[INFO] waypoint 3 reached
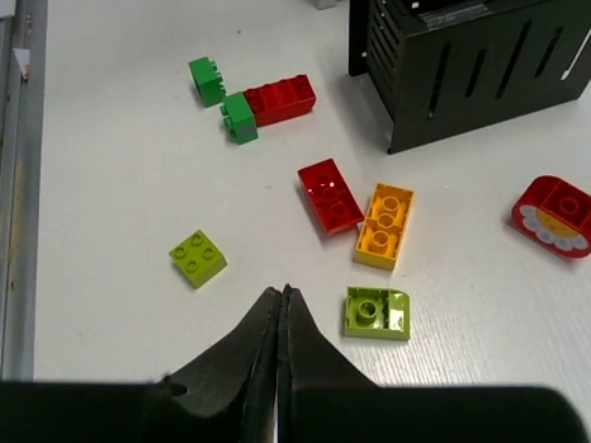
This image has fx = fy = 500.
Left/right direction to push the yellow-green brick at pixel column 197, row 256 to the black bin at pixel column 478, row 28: right.
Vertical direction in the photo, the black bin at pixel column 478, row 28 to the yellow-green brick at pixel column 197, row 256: down.
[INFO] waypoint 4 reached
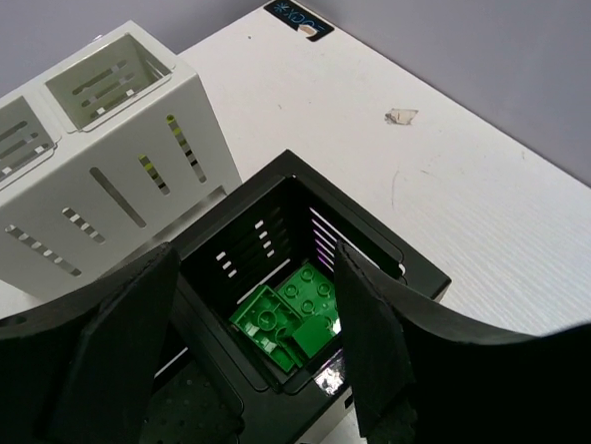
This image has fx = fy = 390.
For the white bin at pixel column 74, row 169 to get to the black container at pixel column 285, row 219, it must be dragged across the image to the right.
